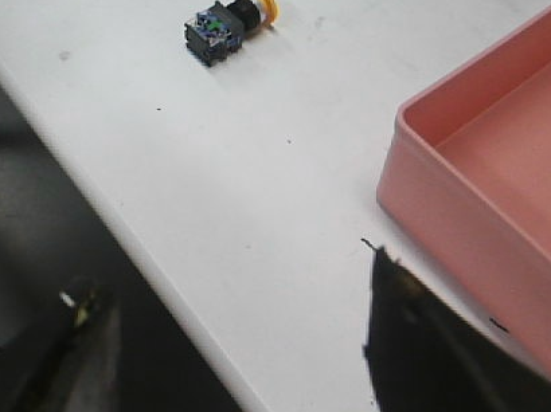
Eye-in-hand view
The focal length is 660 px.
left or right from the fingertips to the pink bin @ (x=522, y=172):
Right
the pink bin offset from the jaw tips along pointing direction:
14.4 inches
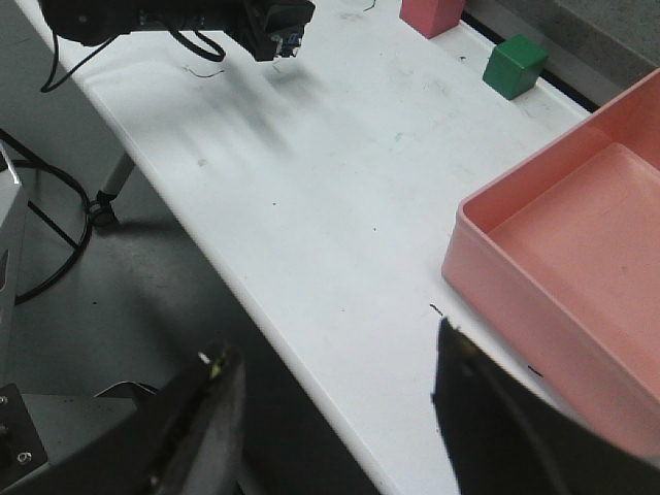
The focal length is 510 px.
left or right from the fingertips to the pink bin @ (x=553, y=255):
Right
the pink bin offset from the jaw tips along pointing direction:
14.4 inches
